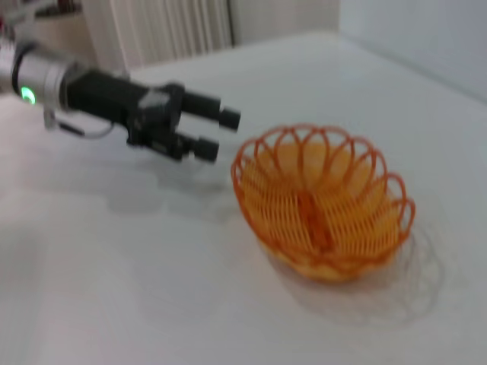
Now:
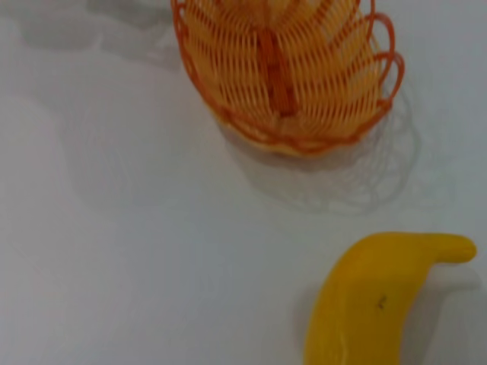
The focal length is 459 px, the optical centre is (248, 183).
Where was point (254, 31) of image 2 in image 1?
[295, 193]
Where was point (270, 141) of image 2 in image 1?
[312, 263]
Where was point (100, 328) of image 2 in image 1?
out of view
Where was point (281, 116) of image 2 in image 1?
[322, 251]
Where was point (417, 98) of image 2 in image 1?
[436, 235]
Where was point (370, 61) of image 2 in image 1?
[389, 207]
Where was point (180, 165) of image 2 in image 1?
[240, 293]
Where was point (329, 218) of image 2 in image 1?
[371, 331]
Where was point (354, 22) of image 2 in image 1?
[373, 181]
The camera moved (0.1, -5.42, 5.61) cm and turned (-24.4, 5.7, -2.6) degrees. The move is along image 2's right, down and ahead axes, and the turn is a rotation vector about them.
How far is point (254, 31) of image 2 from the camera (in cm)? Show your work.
Same point in image 1: (295, 193)
Lens distortion: small
With the camera's turn undone = (295, 193) rotated by (24.4, -5.7, 2.6) degrees = (255, -12)
Shift in y = -12 - 31 = -43 px
Pixels from centre = -12 - 183 = -195 px
Depth = (focal length * move down - pixels from centre * move ahead) / shift = (459 * (-5.42) - (-195) * 5.61) / (-43) = (-2487.78 - (-1093.95)) / (-43) = -1393.83 / (-43) = 32.4 cm
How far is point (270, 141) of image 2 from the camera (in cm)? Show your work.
Same point in image 1: (312, 263)
Lens distortion: small
With the camera's turn undone = (312, 263) rotated by (24.4, -5.7, 2.6) degrees = (267, 66)
Shift in y = 66 - 141 = -75 px
Pixels from centre = 66 - 183 = -117 px
Depth = (focal length * move down - pixels from centre * move ahead) / shift = (459 * (-5.42) - (-117) * 5.61) / (-75) = (-2487.78 - (-656.37)) / (-75) = -1831.41 / (-75) = 24.4 cm
